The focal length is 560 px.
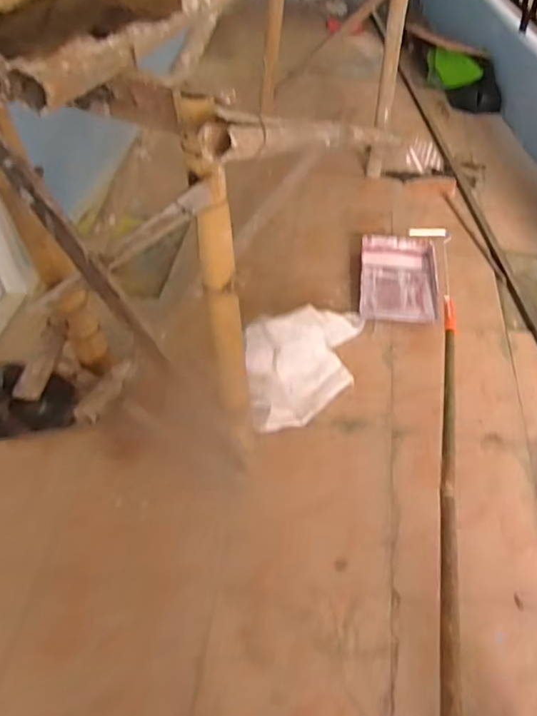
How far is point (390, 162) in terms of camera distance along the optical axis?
2326 mm

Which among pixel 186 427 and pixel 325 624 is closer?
pixel 325 624

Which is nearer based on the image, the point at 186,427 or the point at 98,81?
the point at 98,81

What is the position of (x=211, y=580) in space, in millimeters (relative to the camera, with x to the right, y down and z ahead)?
(-103, 469, 1583)

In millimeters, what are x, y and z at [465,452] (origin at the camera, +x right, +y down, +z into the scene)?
(581, 242, 1676)

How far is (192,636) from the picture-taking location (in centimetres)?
153.5

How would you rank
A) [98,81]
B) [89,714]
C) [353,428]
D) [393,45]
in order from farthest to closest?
[393,45], [353,428], [89,714], [98,81]

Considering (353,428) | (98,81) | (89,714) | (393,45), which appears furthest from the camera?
(393,45)

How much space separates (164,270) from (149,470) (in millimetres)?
719

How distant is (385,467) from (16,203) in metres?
1.125

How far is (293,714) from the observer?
4.652 ft

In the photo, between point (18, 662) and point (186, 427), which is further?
point (186, 427)

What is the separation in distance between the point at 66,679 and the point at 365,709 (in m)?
0.621

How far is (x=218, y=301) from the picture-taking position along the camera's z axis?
3.807 ft

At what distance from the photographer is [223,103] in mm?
830

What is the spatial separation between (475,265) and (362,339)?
588 mm

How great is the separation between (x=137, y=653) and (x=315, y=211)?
58.13 inches

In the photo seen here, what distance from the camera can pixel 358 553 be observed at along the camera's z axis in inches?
61.36

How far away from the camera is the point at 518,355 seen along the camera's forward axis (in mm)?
1827

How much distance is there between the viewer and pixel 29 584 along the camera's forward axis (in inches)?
62.48

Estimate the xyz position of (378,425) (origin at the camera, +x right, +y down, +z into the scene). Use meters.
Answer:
(0.340, 0.163, 1.737)

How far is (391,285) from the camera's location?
6.570ft

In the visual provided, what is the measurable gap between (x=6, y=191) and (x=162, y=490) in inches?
34.22
